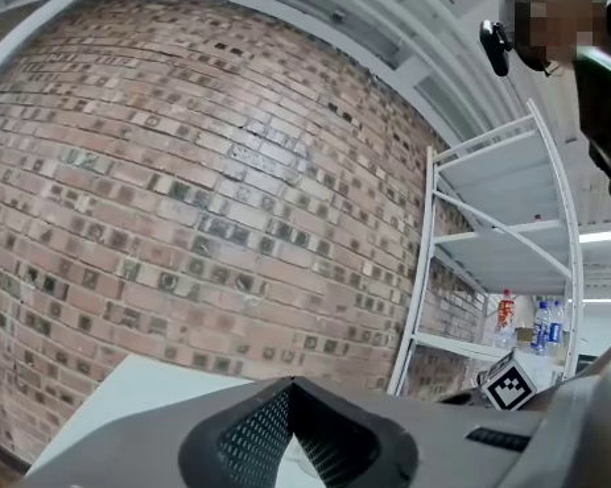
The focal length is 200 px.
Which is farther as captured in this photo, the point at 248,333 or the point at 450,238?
the point at 450,238

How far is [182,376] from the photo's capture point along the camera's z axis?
1.222ft

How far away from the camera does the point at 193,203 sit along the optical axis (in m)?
0.51

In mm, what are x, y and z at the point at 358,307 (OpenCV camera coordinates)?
(194, 230, 687)

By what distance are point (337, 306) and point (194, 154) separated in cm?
66.2

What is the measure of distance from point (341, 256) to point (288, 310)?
262 millimetres

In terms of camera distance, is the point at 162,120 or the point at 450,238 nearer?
the point at 162,120

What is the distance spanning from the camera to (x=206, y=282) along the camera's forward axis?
489 mm

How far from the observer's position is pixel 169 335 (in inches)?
16.56

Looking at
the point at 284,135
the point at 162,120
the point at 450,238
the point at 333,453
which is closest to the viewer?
the point at 333,453

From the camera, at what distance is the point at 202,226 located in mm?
510

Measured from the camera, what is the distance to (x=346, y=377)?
2.046 feet

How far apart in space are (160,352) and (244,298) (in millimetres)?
278

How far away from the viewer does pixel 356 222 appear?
2.437ft

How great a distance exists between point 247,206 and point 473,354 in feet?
2.86

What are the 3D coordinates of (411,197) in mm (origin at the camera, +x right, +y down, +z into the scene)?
(516, -238, 925)

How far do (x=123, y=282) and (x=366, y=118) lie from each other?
1.15 meters

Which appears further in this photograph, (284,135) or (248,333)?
(284,135)

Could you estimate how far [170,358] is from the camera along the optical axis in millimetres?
409

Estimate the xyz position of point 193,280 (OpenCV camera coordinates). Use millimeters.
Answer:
(-297, 91, 476)

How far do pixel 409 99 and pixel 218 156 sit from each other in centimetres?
132.5

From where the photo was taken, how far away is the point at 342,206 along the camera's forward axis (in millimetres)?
725

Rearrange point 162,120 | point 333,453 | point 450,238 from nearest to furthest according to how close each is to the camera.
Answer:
point 333,453, point 162,120, point 450,238
